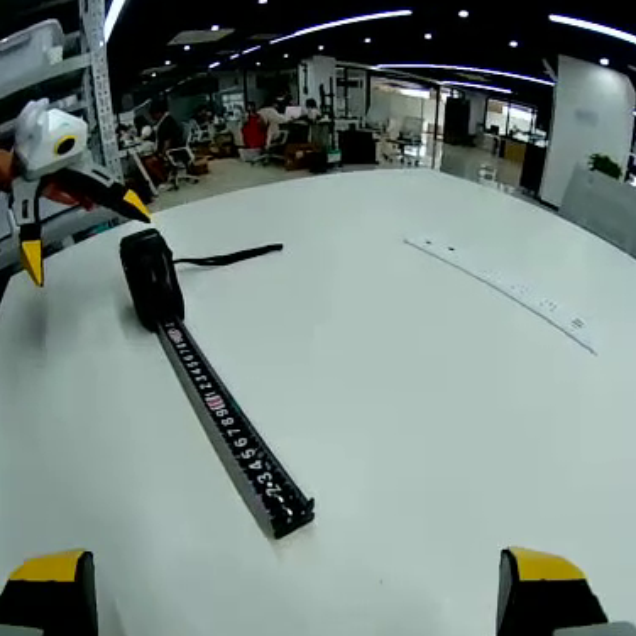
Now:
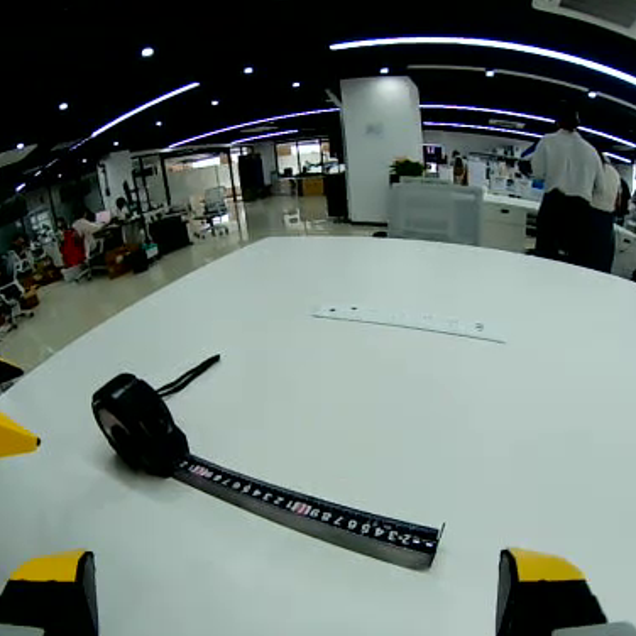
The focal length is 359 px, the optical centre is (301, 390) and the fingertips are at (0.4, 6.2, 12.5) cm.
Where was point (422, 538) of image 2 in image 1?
[287, 500]
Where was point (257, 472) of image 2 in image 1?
[219, 358]
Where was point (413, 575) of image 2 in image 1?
[260, 536]
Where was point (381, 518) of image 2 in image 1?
[269, 453]
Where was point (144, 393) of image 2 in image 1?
[152, 246]
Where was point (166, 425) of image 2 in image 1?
[166, 283]
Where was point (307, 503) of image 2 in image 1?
[224, 400]
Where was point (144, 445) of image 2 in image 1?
[143, 295]
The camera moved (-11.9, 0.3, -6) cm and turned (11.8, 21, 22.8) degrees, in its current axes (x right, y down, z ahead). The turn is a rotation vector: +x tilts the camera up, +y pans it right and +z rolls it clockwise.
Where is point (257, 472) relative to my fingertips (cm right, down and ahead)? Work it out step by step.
Same point in image 1: (219, 358)
Lens distortion: small
With the camera's turn undone = (219, 358) rotated by (-11.8, -21, -22.8) degrees = (70, 503)
Disparity in x = 70 - 257 = -187 px
Pixels from centre = 70 - 301 = -231 px
Depth = (focal length · move right - pixels from centre · move ahead) / disparity = (359 · (-11.9) - (-231) · (-6)) / (-187) = (-4272.1 - 1386) / (-187) = -5658.1 / (-187) = 30.3 cm
Right of the camera ≈ -3.7 cm
Down from the camera ≈ 7.1 cm
From the fingertips = (right, down, depth) - fingertips = (-3.7, 7.1, 30.3) - (0.4, 6.2, 12.5) = (-4.1, 0.9, 17.8) cm
Between the fingers? no
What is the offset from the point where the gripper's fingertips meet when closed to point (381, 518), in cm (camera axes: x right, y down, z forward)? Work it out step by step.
Same point in image 1: (269, 453)
Lens distortion: small
With the camera's turn undone = (269, 453) rotated by (-11.8, -21, -22.8) degrees = (171, 580)
Disparity in x = 171 - 381 = -210 px
Pixels from centre = 171 - 301 = -130 px
Depth = (focal length · move right - pixels from centre · move ahead) / disparity = (359 · (-11.9) - (-130) · (-6)) / (-210) = (-4272.1 - 780) / (-210) = -5052.1 / (-210) = 24.1 cm
Right of the camera ≈ 5.7 cm
Down from the camera ≈ 9.1 cm
From the fingertips = (right, down, depth) - fingertips = (5.7, 9.1, 24.1) - (0.4, 6.2, 12.5) = (5.3, 2.9, 11.6) cm
Between the fingers? no
